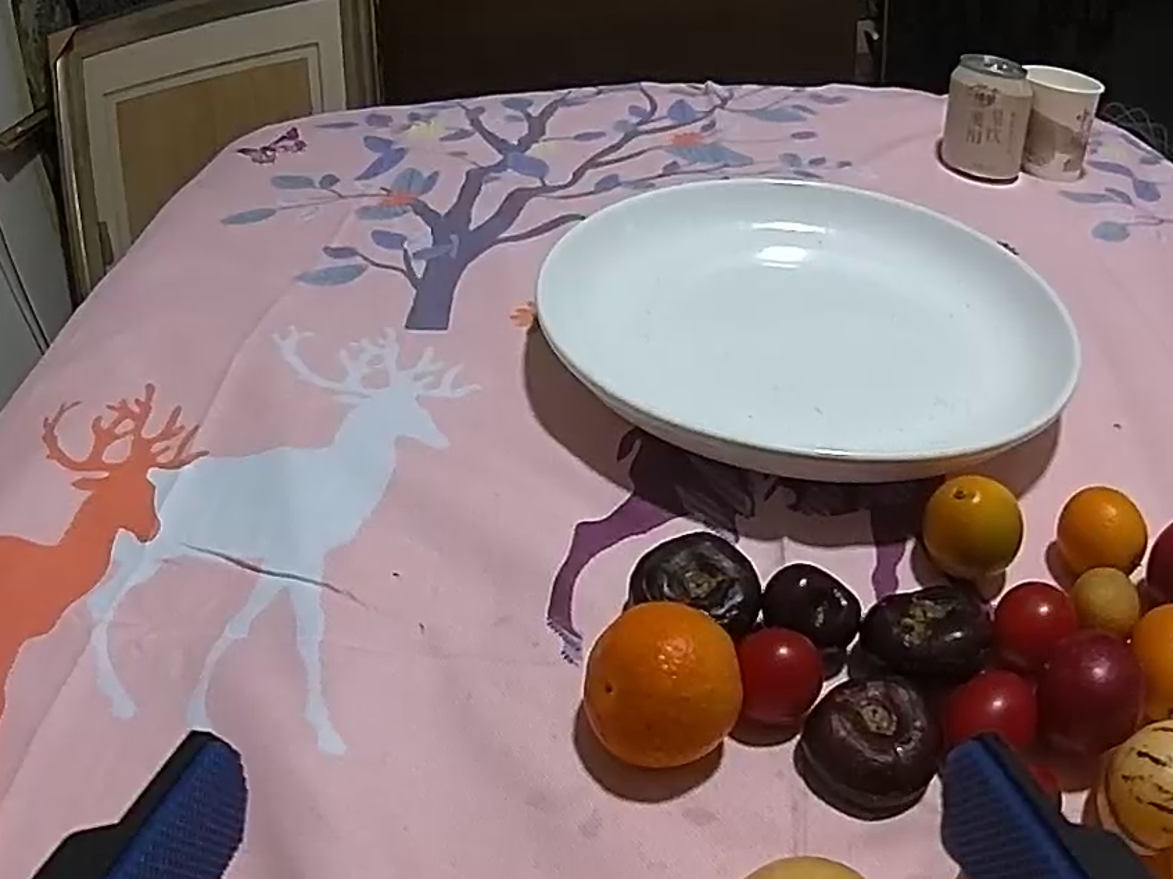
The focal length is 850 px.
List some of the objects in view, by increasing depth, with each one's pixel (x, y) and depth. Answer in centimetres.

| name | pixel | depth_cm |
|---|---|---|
| orange fruit | [663, 684] | 22.3 |
| red tomato | [1000, 703] | 22.6 |
| red tomato | [782, 670] | 24.3 |
| red tomato | [1030, 619] | 25.0 |
| orange fruit | [1105, 599] | 25.6 |
| orange fruit | [1097, 526] | 27.4 |
| orange fruit | [974, 527] | 27.4 |
| white oval plate | [806, 330] | 40.6 |
| beverage can | [990, 97] | 52.9 |
| paper cup | [1065, 101] | 53.0 |

